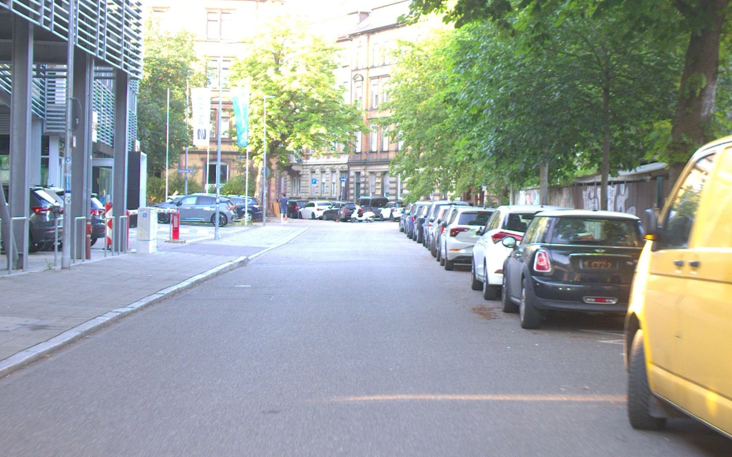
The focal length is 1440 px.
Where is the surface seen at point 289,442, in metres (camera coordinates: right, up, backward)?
(-0.47, -1.31, -8.89)

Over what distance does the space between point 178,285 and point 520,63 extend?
45.2 feet

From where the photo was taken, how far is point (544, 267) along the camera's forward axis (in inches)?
639

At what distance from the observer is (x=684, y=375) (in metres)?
8.41

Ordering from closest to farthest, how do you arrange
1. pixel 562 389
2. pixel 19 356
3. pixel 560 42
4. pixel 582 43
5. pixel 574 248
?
pixel 562 389
pixel 19 356
pixel 574 248
pixel 560 42
pixel 582 43

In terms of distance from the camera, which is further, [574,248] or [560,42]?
[560,42]

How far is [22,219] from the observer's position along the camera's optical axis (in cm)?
2435

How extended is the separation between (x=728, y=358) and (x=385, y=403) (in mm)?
3586

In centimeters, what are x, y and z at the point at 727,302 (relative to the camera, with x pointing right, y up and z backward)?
(189, -38, -754)

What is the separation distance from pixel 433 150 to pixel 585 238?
176 ft

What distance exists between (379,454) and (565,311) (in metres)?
8.90

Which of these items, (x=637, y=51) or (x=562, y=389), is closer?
(x=562, y=389)

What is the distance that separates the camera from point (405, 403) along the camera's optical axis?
1043cm

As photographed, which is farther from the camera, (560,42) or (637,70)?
(637,70)

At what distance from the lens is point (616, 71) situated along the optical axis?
1240 inches

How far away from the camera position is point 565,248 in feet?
54.6

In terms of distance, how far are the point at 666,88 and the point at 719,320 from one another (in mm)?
24439

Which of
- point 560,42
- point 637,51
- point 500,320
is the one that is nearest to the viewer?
point 500,320

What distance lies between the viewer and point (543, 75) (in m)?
32.0

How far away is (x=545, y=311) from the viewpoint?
16.7 meters

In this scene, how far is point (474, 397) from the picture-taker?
427 inches

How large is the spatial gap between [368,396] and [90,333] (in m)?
5.18

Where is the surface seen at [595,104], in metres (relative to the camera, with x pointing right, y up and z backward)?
(5.41, 2.91, -33.97)
